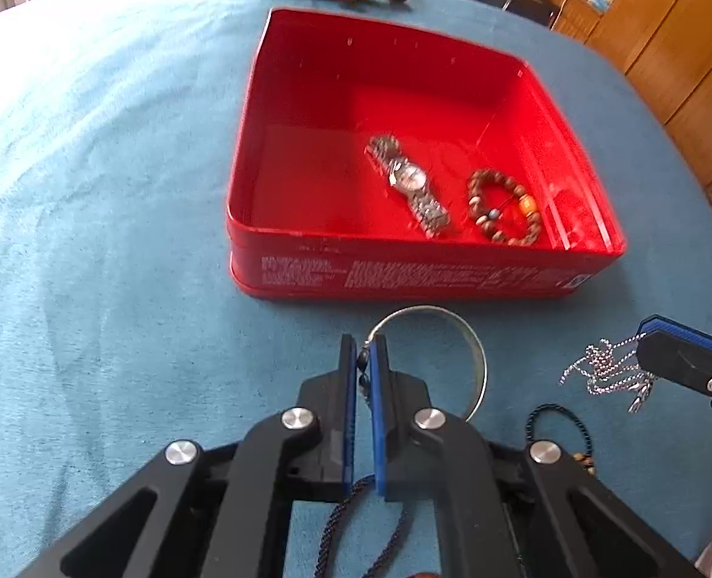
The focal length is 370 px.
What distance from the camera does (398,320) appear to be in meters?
0.223

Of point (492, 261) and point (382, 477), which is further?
point (492, 261)

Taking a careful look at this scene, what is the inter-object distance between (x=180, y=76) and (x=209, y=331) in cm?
24.0

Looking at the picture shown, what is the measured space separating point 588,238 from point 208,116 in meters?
0.312

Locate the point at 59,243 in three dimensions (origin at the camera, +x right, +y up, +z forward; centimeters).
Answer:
(-19.6, 2.5, 18.7)

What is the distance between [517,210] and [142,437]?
30.9cm

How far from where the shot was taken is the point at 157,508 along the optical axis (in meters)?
0.054

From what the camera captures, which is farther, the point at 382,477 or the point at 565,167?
the point at 565,167

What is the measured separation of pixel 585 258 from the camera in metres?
0.198

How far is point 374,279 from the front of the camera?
0.195 m

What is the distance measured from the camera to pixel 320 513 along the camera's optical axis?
16.8 centimetres

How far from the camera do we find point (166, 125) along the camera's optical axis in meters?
0.244

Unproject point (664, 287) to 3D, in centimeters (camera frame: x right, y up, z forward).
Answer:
(33.6, -0.7, 30.3)

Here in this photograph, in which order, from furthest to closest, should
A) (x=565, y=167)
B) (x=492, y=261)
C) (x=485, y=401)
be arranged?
1. (x=565, y=167)
2. (x=485, y=401)
3. (x=492, y=261)

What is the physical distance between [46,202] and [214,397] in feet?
0.621

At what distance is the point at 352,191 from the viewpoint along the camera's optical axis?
0.256 m

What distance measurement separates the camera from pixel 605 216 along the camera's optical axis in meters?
0.223

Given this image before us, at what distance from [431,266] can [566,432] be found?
157mm

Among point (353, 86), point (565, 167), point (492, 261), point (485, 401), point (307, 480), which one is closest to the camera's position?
point (307, 480)

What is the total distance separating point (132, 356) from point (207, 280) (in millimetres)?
63

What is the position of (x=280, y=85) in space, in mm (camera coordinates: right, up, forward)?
(-68, 179, 289)

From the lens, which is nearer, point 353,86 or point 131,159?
point 131,159

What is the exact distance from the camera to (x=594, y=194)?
232 mm
